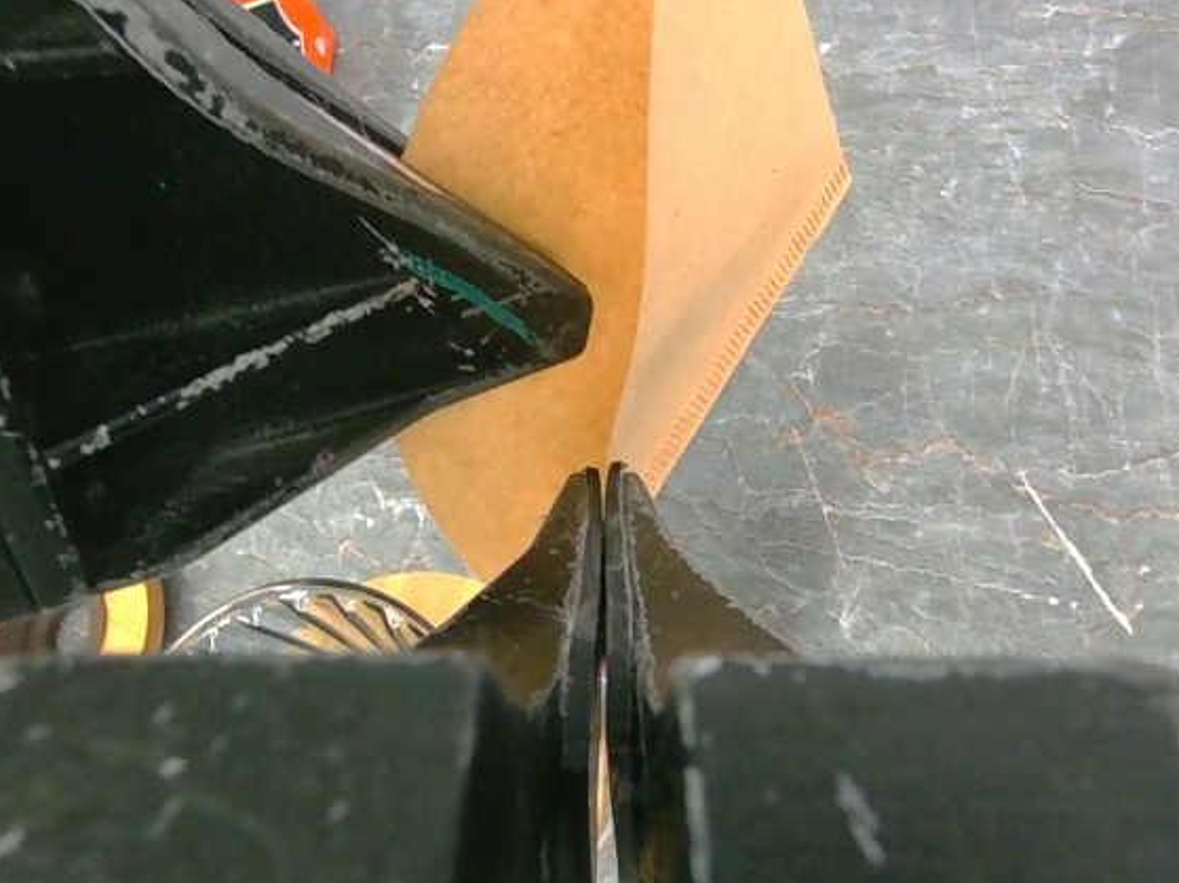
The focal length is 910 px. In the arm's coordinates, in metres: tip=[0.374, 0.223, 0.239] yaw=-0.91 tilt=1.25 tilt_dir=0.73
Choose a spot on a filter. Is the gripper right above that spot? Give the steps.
Filter: at (654, 154)
Going straight down, the gripper lands at: (717, 627)
Gap right in the picture ~ 0.014 m (as if seen from straight overhead; perspective puts the point's pixel left of the landing spot)
Gap up in the picture ~ 0.036 m
Picture right, in the arm's axes = (cos(yaw), sin(yaw)) = (cos(-0.91), sin(-0.91)) = (0.614, -0.790)
Picture up, in the arm's axes = (-sin(yaw), cos(yaw)) = (0.790, 0.614)
Move = gap right * picture right + gap up * picture up = 0.014 * (0.614, -0.790) + 0.036 * (0.790, 0.614) = (0.037, 0.011) m
New position = tip + move = (0.374, 0.223) + (0.037, 0.011) = (0.411, 0.234) m
Distance to move = sqrt(0.037**2 + 0.011**2) = 0.039 m
Lined up (within 0.02 m)? 0.039 >= 0.02, so no
